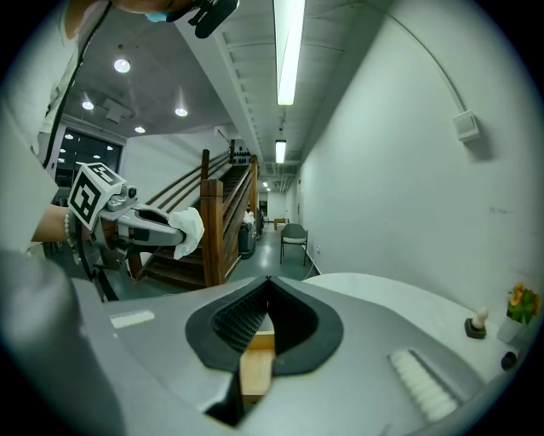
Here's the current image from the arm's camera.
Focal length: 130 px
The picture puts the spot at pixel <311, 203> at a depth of 228 centimetres.
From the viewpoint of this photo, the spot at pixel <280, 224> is 447 centimetres away.
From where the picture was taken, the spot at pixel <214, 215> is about 105 centimetres away.
